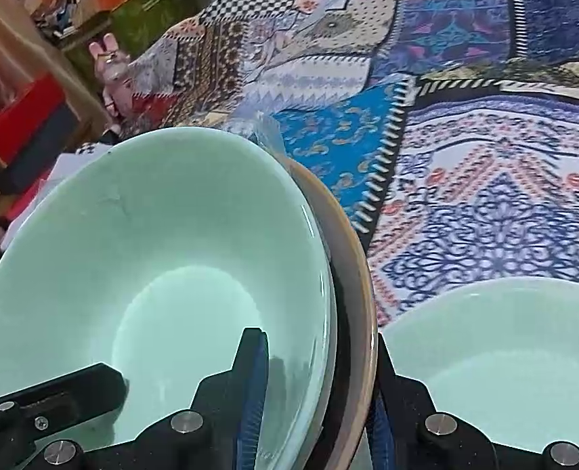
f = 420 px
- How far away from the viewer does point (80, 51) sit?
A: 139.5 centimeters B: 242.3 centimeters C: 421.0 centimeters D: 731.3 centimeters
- A
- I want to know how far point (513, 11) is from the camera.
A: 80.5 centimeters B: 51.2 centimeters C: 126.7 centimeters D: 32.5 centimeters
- B
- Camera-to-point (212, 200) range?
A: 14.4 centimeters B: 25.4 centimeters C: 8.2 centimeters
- A
